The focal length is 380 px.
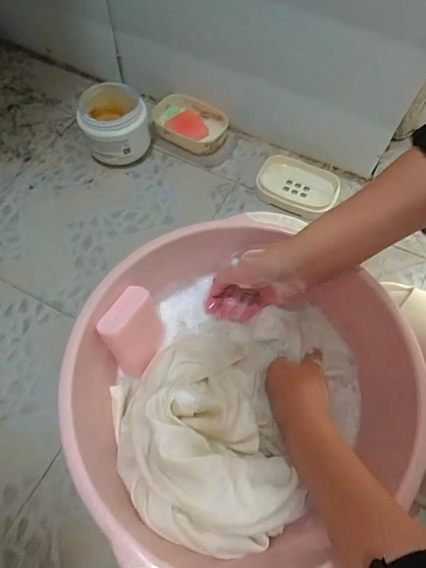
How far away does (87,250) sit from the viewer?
1.725 ft

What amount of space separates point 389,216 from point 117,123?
1.302 ft

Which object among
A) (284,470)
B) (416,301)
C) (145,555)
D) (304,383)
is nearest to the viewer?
(145,555)

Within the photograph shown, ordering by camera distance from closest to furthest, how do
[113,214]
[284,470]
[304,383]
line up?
[284,470], [304,383], [113,214]

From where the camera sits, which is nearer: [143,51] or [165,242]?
[165,242]

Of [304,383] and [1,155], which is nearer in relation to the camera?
[304,383]

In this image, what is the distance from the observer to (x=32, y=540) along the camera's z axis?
36.9cm

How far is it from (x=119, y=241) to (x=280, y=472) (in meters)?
0.368

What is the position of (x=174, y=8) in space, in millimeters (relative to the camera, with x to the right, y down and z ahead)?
(-57, -412, 562)

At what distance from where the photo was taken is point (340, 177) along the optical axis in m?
0.595

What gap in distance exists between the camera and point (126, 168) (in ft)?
1.974

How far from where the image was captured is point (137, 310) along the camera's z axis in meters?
0.358

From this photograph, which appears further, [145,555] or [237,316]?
[237,316]

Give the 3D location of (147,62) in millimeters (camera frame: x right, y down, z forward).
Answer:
(-109, -367, 624)

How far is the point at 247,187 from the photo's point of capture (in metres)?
0.585

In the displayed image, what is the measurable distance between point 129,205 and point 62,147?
0.165 meters

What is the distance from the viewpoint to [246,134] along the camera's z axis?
0.634m

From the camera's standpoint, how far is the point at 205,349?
389 mm

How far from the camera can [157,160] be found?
0.609 metres

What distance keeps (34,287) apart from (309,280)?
358mm

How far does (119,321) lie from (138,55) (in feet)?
1.608

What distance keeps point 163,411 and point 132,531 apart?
84 mm

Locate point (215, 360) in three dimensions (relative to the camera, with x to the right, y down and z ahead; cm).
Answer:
(0.3, 7.6, 37.0)
